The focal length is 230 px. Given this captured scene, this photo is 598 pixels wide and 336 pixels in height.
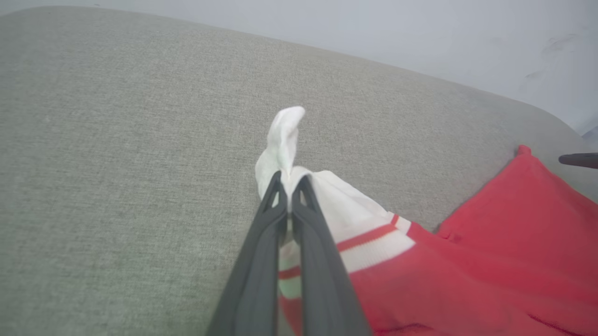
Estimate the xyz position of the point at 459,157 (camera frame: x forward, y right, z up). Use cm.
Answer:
(26.0, 18.7, 0.1)

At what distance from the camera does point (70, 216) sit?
135 millimetres

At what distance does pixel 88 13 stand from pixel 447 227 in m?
0.507

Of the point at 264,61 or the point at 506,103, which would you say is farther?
the point at 506,103

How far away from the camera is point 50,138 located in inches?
6.49

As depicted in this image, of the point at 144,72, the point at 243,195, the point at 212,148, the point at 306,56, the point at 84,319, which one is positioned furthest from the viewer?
the point at 306,56

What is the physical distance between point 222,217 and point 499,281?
21.9 cm

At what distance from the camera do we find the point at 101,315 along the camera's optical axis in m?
0.112

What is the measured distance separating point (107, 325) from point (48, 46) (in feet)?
0.987

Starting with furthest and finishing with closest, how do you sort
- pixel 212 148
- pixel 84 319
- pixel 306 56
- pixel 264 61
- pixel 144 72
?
pixel 306 56 → pixel 264 61 → pixel 144 72 → pixel 212 148 → pixel 84 319

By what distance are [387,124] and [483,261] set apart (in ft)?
0.521

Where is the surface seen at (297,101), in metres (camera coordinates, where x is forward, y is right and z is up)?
(0.258, 0.000, 0.066)

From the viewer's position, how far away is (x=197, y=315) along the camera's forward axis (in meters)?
0.123

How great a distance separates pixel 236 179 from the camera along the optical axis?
0.178m

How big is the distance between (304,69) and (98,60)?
0.768 feet

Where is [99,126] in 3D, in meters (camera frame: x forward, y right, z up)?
(0.181, -0.159, 0.027)

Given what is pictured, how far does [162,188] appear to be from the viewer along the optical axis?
159mm

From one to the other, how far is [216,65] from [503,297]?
0.349 metres

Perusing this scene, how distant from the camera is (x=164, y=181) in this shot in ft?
0.536

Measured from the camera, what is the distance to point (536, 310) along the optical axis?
0.160m

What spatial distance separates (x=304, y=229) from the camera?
7.3 cm

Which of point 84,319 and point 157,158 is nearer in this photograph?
point 84,319

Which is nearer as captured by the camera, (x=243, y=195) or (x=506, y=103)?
(x=243, y=195)
